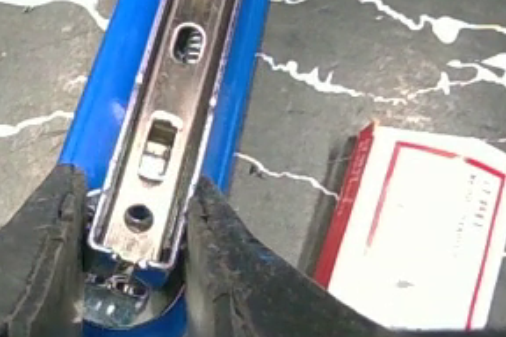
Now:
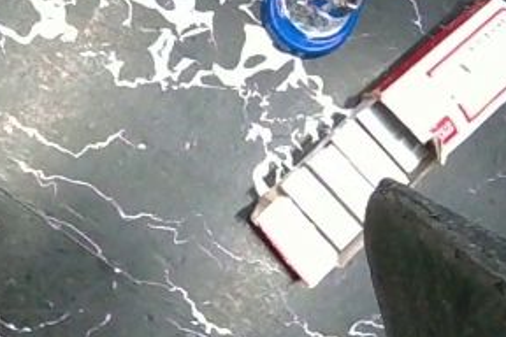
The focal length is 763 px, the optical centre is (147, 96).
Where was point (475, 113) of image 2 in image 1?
out of view
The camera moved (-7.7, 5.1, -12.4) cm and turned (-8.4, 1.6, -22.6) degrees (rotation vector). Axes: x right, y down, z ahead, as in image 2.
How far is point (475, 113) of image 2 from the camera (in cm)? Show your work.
Same point in image 1: out of view, so can't triangulate
Depth ≈ 28.7 cm
